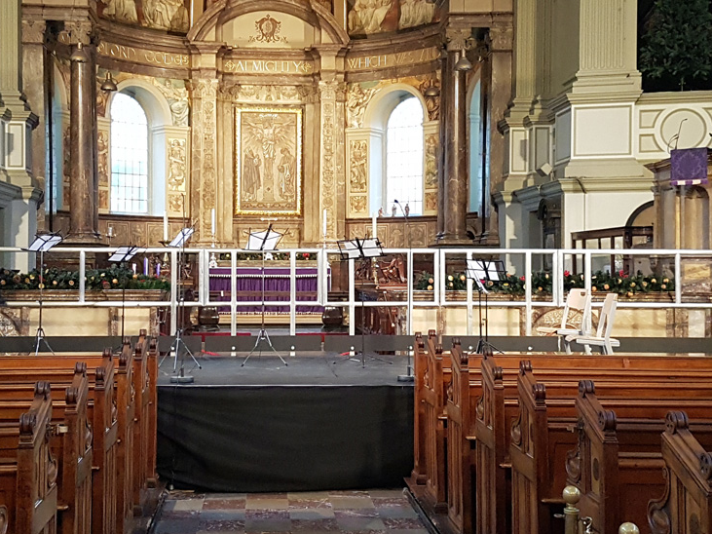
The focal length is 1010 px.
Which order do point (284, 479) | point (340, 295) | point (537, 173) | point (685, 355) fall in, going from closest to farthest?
1. point (284, 479)
2. point (685, 355)
3. point (537, 173)
4. point (340, 295)

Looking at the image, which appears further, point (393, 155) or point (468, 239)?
point (393, 155)

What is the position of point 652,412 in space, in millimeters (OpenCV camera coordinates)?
(1293, 634, 4505)

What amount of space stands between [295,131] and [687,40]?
9554mm

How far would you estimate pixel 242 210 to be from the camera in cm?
2154

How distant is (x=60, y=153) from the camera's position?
17.9m

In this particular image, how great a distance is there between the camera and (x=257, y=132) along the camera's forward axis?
21.7 meters

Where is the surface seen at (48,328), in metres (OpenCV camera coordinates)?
(-3.31, 0.66, 10.82)

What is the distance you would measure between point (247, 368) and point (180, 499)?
190 cm

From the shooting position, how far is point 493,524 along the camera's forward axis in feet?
17.0

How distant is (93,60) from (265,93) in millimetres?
4378

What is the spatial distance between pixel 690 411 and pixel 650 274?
7.39m

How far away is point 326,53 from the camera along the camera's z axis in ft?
69.7

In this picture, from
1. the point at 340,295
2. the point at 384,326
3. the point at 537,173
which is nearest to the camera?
the point at 384,326

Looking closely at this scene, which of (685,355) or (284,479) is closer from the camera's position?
(284,479)

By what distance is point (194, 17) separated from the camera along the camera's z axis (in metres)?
21.3

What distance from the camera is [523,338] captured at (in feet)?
33.8

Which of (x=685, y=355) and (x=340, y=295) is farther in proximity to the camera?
(x=340, y=295)

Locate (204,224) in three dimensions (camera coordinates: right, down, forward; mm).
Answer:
(-3183, -892, 21107)

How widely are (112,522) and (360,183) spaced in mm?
16793

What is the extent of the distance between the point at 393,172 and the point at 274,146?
2.64 m

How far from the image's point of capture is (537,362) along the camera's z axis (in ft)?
21.0

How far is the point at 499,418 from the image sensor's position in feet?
16.4
